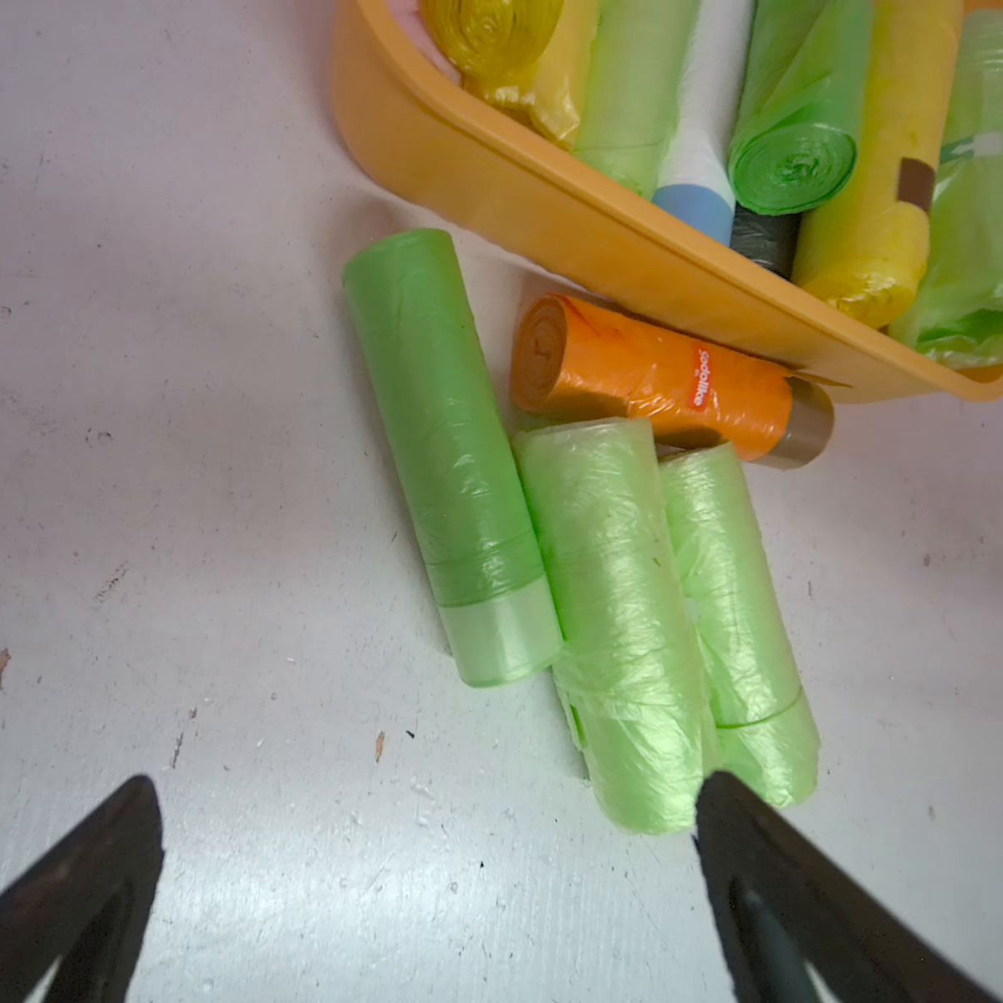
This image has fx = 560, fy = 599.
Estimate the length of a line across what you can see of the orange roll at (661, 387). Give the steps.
True span ≈ 14.9 cm
Edge pixels: (514, 344), (829, 437)
Span in pixels = sqrt((829 - 514)^2 + (437 - 344)^2) = 328 px
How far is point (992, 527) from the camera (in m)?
0.372
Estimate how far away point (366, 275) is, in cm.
18.9
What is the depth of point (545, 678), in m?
0.233
